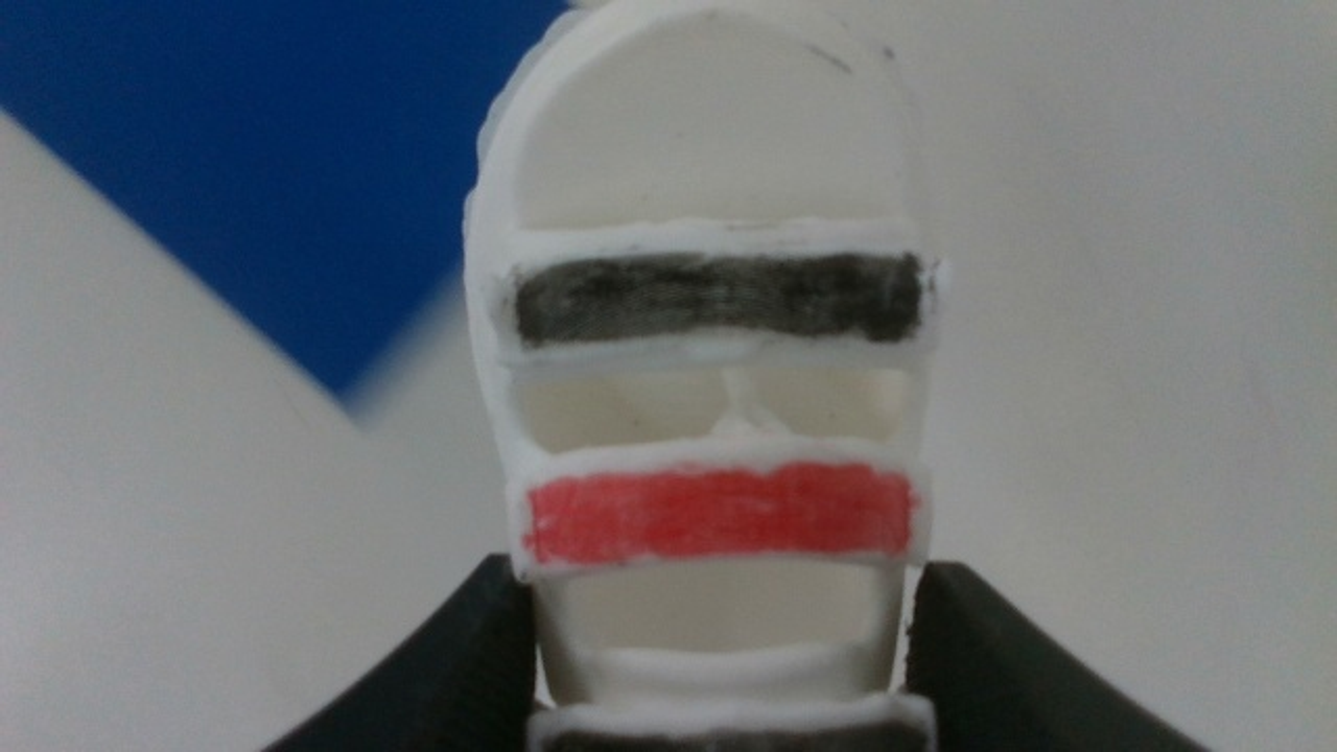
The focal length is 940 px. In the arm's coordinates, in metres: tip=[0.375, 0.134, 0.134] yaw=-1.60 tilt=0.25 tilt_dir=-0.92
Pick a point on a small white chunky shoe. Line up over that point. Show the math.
Small white chunky shoe: pixel (711, 397)
Going straight down, the gripper lands at: (713, 635)
Gap right in the image ≈ -0.005 m
Gap up in the image ≈ 0.035 m
Image right, in the arm's axes = (cos(yaw), sin(yaw)) = (cos(-1.60), sin(-1.60)) = (-0.029, -1.000)
Image up, in the arm's axes = (-sin(yaw), cos(yaw)) = (1.000, -0.029)
Move = gap right × image right + gap up × image up = -0.005 × (-0.029, -1.000) + 0.035 × (1.000, -0.029) = (0.035, 0.004) m
Goal = tip + move = (0.375, 0.134) + (0.035, 0.004) = (0.410, 0.138) m
Distance to move = √(0.035² + 0.004²) = 0.035 m
Lined up to begin with (within 0.02 m)? 0.035 ≥ 0.02, so no
